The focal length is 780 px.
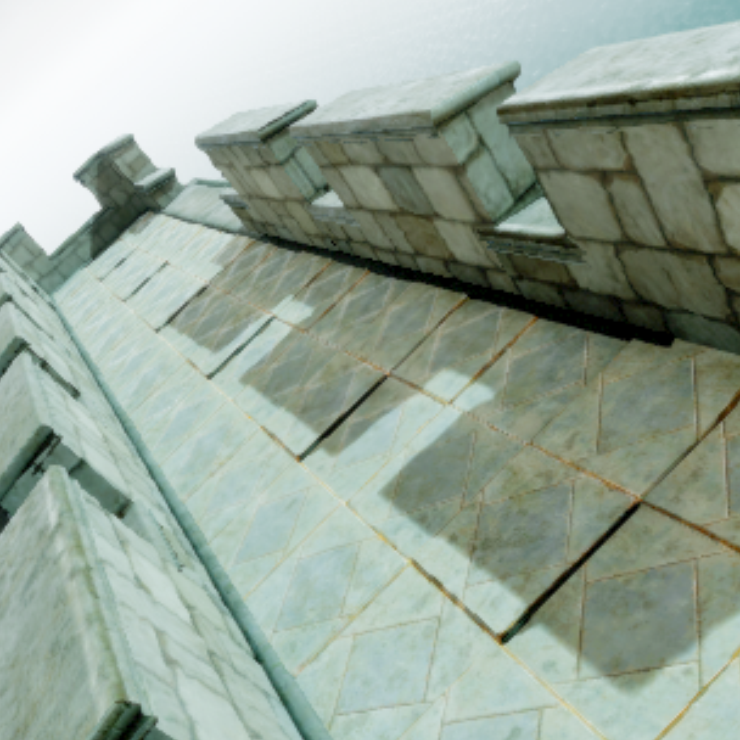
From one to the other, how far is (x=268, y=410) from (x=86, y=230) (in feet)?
38.7

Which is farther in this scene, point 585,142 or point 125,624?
point 585,142

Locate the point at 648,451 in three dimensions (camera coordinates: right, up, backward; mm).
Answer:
(1329, -404, -3665)

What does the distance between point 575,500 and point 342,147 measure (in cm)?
349

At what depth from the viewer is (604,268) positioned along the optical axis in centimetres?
426

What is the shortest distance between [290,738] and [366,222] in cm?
457

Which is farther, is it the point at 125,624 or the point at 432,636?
the point at 432,636

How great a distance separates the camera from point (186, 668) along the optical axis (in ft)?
9.71

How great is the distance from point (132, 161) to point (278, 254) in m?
8.15

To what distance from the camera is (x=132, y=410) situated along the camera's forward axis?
854 centimetres

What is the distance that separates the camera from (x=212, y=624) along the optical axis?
3.92 metres

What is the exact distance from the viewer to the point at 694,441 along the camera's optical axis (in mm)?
3552

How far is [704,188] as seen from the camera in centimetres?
323

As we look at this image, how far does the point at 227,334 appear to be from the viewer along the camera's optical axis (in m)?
8.45

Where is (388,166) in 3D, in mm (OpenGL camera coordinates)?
(132, 1351, -5693)

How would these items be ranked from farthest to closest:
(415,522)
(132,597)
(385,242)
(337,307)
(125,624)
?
(337,307), (385,242), (415,522), (132,597), (125,624)

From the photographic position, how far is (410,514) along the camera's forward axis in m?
4.39

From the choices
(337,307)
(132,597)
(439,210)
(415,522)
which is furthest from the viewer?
(337,307)

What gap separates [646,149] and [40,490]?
3290 millimetres

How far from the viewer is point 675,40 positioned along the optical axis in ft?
11.8

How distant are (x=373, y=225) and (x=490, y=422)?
2688 mm

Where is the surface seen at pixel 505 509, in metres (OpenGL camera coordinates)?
(0.70, -0.73, -3.93)
